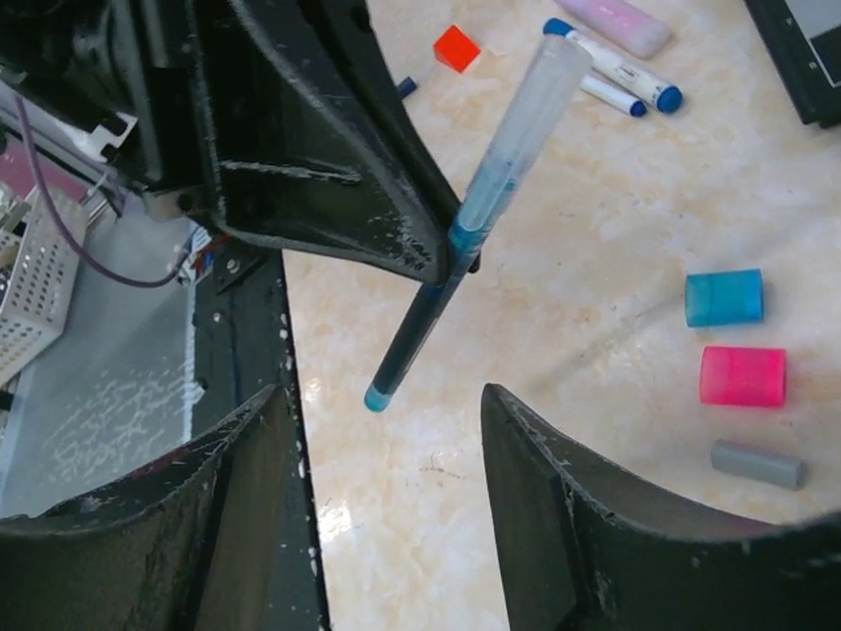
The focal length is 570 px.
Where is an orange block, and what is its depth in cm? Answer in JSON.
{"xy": [456, 51], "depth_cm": 48.3}
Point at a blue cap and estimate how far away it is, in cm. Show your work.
Pixel: (723, 296)
Edge pixels: (721, 272), (725, 323)
Apparent size = √((725 - 721)² + (323 - 272)²) = 51 px
Actual size ≈ 2.4 cm
Distance from the camera = focal length · actual size / apparent size = 570 · 2.4 / 51 = 26.8 cm
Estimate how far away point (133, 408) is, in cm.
56.5
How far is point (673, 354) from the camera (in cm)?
27.3
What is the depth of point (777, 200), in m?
0.27
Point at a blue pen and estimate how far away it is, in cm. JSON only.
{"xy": [561, 62], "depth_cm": 10.8}
